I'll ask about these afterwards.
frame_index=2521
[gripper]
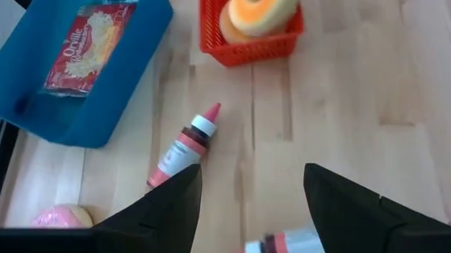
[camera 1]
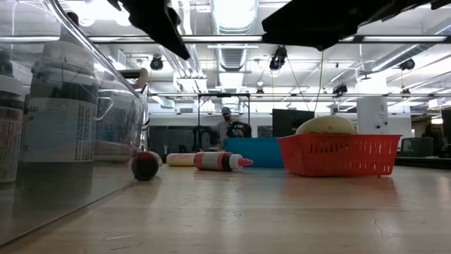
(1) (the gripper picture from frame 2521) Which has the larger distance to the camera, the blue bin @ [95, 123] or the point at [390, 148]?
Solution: blue bin @ [95, 123]
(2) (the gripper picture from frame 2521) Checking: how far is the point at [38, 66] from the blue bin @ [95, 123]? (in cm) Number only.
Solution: 17.8
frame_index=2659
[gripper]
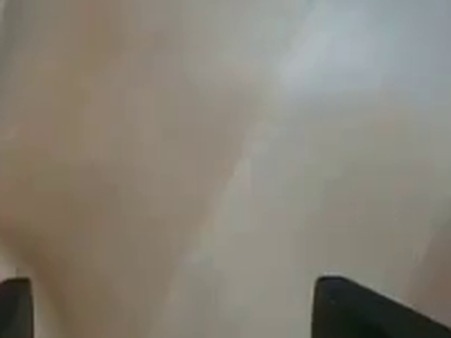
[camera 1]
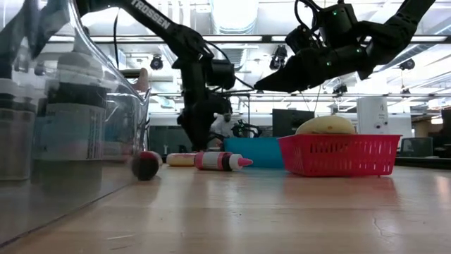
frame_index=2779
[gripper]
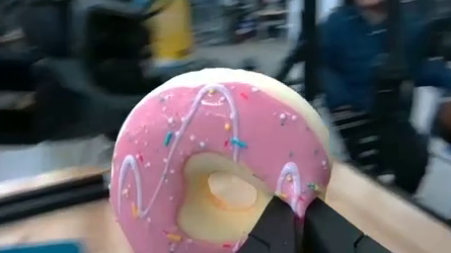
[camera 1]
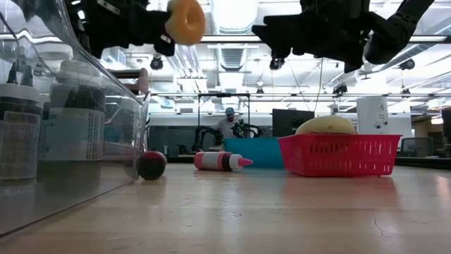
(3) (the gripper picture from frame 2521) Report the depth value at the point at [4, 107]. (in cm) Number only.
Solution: 37.7
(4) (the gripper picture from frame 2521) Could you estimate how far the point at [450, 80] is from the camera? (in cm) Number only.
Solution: 26.3
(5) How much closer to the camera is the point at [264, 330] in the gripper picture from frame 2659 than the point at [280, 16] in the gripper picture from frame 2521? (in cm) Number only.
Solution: 12.8
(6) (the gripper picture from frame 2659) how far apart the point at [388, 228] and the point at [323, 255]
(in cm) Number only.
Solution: 1.3
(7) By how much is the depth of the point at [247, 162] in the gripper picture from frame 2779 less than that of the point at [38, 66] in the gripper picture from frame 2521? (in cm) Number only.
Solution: 30.7
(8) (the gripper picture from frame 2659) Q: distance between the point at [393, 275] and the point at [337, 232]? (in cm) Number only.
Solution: 1.3
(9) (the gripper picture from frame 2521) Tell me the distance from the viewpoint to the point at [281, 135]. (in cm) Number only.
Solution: 29.2
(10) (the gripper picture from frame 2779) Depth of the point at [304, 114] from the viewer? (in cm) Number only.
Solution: 9.8
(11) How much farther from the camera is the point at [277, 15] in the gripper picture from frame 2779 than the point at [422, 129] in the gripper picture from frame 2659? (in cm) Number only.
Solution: 445.9
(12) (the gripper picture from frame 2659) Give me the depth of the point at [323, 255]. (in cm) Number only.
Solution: 13.7
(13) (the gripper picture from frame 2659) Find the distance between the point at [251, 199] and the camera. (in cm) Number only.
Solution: 13.4
